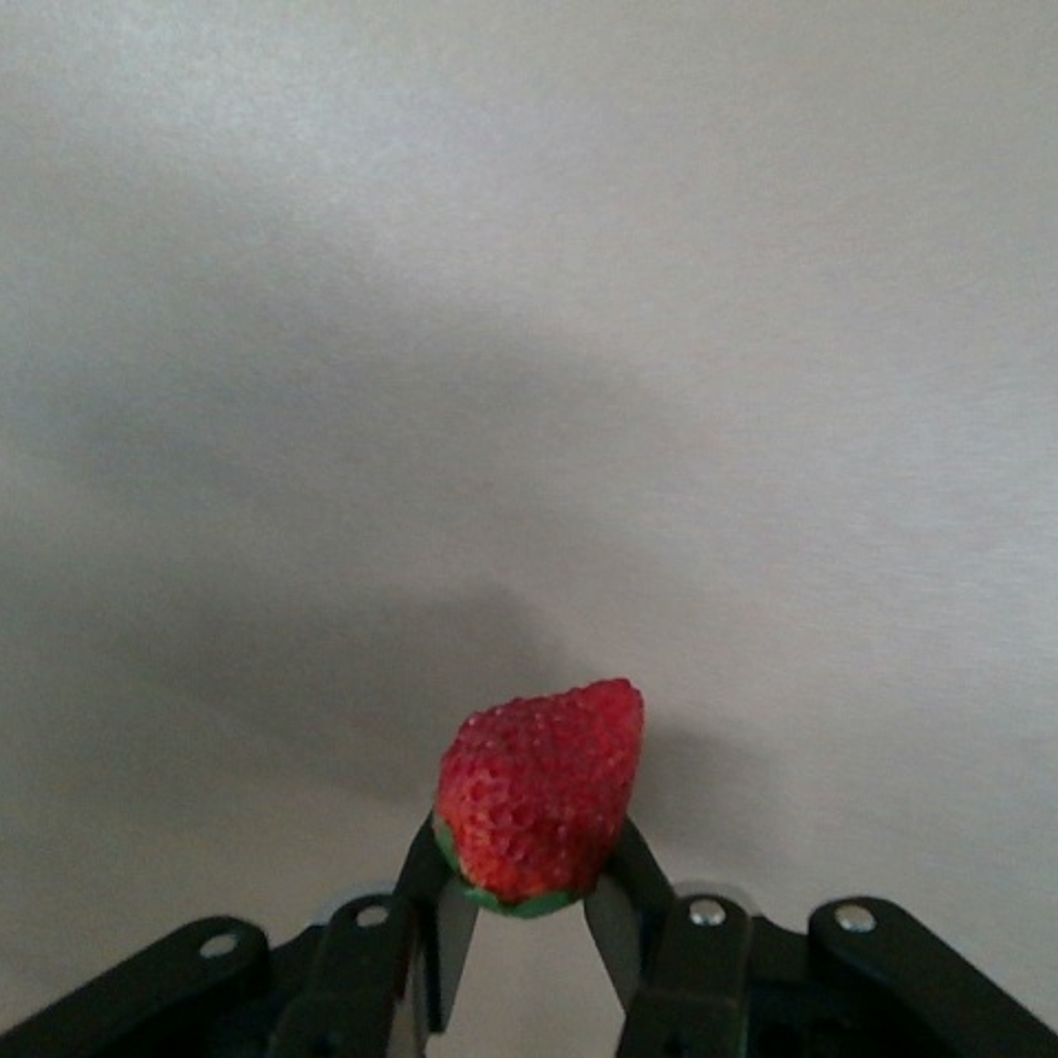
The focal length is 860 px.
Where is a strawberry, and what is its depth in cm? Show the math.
Position in the image: (538, 790)
Opposite edges: (510, 910), (553, 694)
Size in the image = √((553 - 510)² + (910 - 694)²) = 220 px
Actual size ≈ 3.4 cm
Distance from the camera = focal length × actual size / size in the image = 860 × 3.4 / 220 = 13.3 cm
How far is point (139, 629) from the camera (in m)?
0.194
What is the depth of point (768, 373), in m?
0.173
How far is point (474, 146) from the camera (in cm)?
17.7
